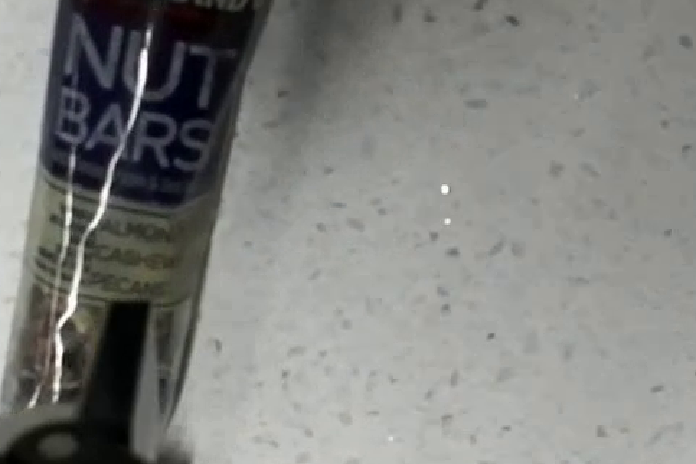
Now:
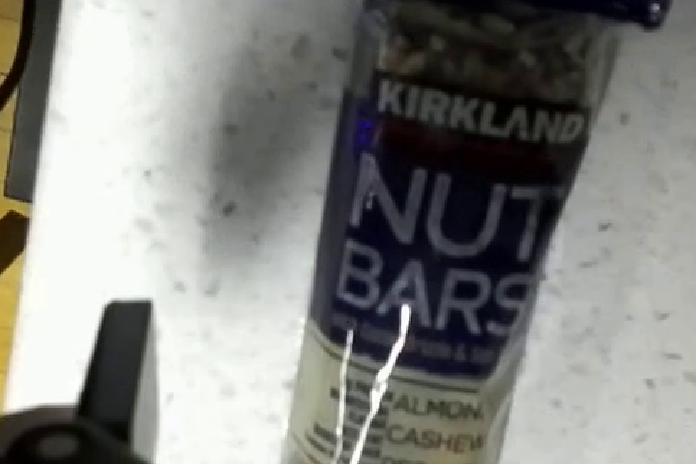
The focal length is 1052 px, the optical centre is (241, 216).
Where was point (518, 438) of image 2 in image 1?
[218, 274]
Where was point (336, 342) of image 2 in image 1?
[58, 177]
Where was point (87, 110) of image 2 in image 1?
out of view
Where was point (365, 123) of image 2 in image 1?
out of view
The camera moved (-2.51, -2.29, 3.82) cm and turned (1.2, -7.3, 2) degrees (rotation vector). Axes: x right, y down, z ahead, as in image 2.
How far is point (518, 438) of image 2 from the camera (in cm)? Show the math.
Same point in image 1: (218, 274)
Lens distortion: small
Without the rotation = (218, 274) rotated by (-1.2, 7.3, -2) degrees = (355, 295)
Parallax in x = 355 - 518 = -163 px
Pixels from centre = 355 - 241 = 114 px
Depth = (focal length × move right - pixels from centre × move ahead) / parallax = (1052 × (-2.51) - 114 × 3.82) / (-163) = (-2640.52 - 435.48) / (-163) = -3076 / (-163) = 18.9 cm
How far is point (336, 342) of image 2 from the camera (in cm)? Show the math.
Same point in image 1: (58, 177)
Lens distortion: small
Without the rotation = (58, 177) rotated by (-1.2, 7.3, -2) degrees = (193, 203)
Parallax in x = 193 - 336 = -143 px
Pixels from centre = 193 - 241 = -48 px
Depth = (focal length × move right - pixels from centre × move ahead) / parallax = (1052 × (-2.51) - (-48) × 3.82) / (-143) = (-2640.52 - (-183.36)) / (-143) = -2457.16 / (-143) = 17.2 cm
